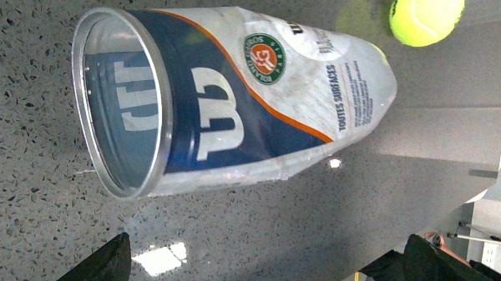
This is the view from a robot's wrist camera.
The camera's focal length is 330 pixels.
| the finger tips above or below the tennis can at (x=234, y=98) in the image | below |
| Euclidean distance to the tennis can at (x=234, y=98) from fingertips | 6.1 cm |
